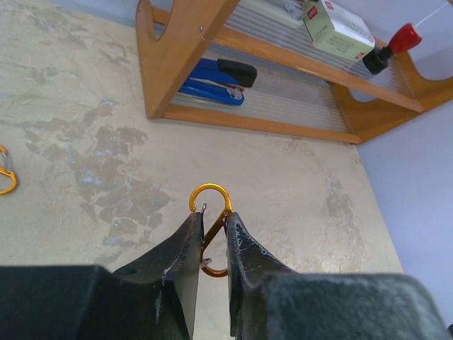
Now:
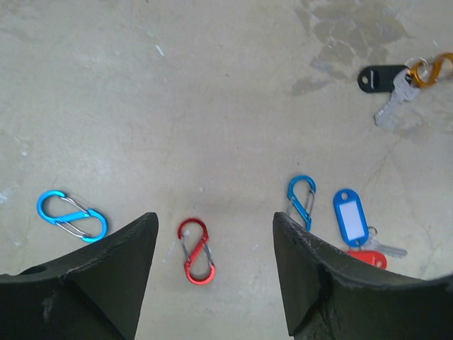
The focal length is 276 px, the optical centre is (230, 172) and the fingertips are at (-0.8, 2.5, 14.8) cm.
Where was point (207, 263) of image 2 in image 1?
out of view
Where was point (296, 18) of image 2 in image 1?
[83, 211]
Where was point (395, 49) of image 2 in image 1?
[166, 211]
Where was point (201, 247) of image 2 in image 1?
out of view
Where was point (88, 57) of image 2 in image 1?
out of view
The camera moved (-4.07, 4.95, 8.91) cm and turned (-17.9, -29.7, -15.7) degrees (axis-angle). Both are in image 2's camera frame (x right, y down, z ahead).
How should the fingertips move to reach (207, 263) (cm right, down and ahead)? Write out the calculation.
In image 1: out of view, so can't triangulate
Estimated depth ≈ 21.3 cm
Right of the camera = (x - centre x) × depth / focal length = (207 - 230) × 21.3 / 276 = -1.8 cm
Down from the camera = (y - centre y) × depth / focal length = (263 - 172) × 21.3 / 276 = 7.0 cm
From the fingertips = (right, down, depth) - fingertips = (-1.8, 7.0, 21.3) - (-0.8, 2.5, 14.8) = (-1.0, 4.5, 6.5) cm
Would the fingertips close on that exact spot? no
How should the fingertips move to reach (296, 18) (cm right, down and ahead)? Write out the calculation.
In image 1: (83, 211)
Lens distortion: small
With the camera's turn undone = (83, 211) rotated by (17.9, 29.7, 15.7) degrees = (243, 105)
Shift in y = 105 - 18 = 87 px
Pixels from centre = 105 - 172 = -67 px
Depth = (focal length × move down - pixels from centre × move ahead) / shift = (276 × 4.95 - (-67) × 8.91) / 87 = (1366.2 - (-596.97)) / 87 = 1963.17 / 87 = 22.6 cm
Right of the camera ≈ 5.5 cm
Down from the camera ≈ -12.8 cm
From the fingertips = (right, down, depth) - fingertips = (5.5, -12.8, 22.6) - (-0.8, 2.5, 14.8) = (6.3, -15.3, 7.8) cm
Would the fingertips close on that exact spot? no
